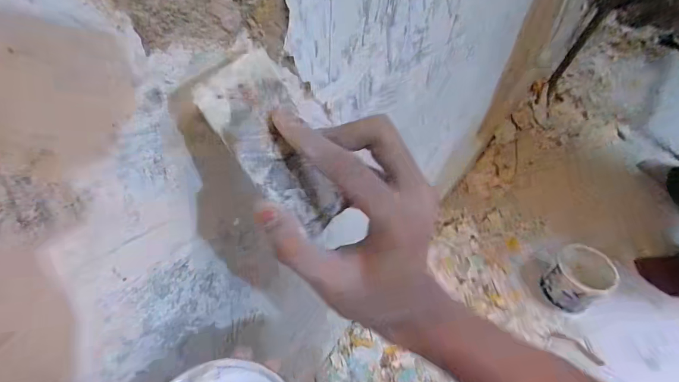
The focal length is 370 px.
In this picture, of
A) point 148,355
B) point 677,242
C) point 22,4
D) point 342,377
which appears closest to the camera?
point 22,4

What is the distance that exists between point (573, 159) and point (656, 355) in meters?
0.653

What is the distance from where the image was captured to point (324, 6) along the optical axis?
0.773 ft

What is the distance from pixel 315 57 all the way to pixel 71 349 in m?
0.225

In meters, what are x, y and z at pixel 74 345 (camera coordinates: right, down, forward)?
(-0.144, 0.084, 0.202)

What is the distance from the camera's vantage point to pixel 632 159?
114.0 centimetres

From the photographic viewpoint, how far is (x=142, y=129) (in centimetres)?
17.2

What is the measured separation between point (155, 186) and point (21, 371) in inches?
4.32

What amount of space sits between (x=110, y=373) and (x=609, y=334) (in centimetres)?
90.8

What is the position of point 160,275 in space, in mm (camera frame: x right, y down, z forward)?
(-113, 53, 234)

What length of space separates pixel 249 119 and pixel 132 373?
0.680ft

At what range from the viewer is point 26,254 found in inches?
6.16

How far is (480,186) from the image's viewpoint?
105.8cm

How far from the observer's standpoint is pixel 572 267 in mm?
845

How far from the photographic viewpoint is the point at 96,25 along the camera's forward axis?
0.444 feet

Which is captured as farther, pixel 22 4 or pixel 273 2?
pixel 273 2

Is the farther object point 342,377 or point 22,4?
point 342,377

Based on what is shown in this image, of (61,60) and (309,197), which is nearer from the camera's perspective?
(61,60)

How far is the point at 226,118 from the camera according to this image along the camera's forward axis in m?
0.172

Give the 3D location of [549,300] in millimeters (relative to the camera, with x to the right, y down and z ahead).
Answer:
(462, 242, 818)

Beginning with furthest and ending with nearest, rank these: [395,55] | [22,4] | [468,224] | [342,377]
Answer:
1. [468,224]
2. [342,377]
3. [395,55]
4. [22,4]

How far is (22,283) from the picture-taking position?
0.162 metres

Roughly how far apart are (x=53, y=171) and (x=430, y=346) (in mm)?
241
